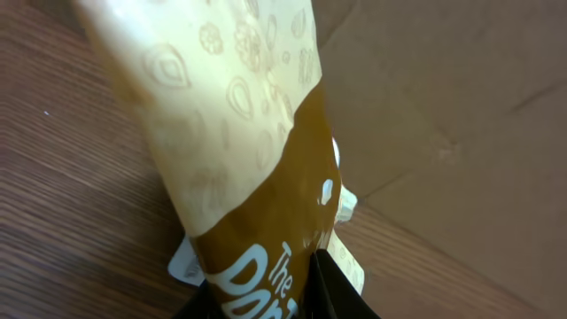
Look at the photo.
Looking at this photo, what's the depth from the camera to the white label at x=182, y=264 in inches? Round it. About 8 inches.
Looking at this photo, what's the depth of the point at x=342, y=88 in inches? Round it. About 10 inches.
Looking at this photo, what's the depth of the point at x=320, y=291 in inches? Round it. About 3 inches.
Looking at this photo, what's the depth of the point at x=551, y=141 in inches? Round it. About 9 inches.
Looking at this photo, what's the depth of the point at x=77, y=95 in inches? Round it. About 9 inches.
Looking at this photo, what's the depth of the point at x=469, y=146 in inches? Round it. About 10 inches.
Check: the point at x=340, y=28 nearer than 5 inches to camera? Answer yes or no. No.
